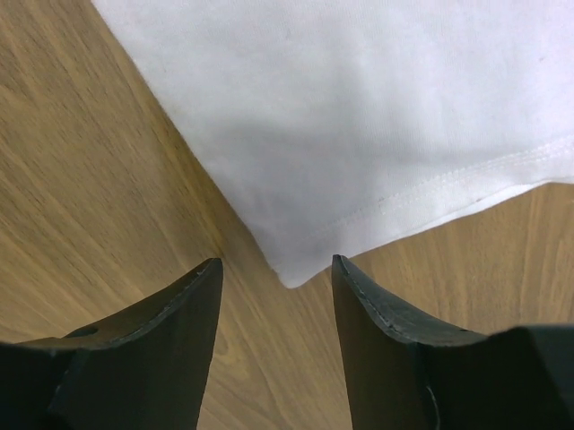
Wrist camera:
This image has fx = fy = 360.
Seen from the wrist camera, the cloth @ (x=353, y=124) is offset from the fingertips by 2.8 centimeters right.
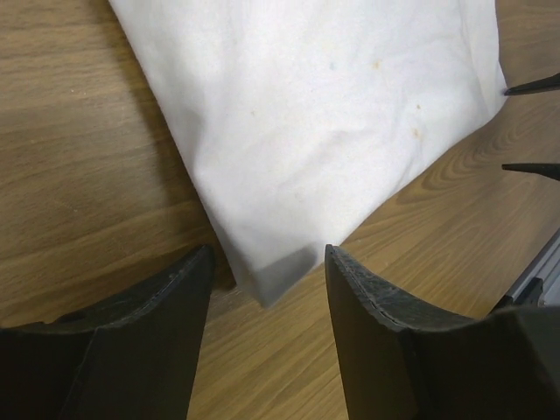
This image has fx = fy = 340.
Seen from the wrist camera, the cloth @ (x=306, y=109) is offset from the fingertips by 1.7 centimeters right.
